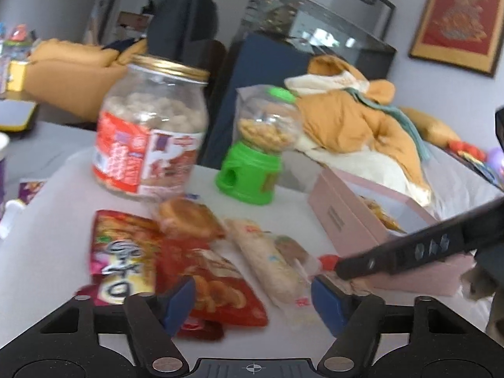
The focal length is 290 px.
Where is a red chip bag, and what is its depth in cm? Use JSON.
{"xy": [224, 299], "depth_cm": 18.5}
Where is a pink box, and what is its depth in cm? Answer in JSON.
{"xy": [354, 231], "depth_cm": 31.5}
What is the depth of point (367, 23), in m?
1.810
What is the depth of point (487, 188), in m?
0.826
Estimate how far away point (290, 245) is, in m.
0.295
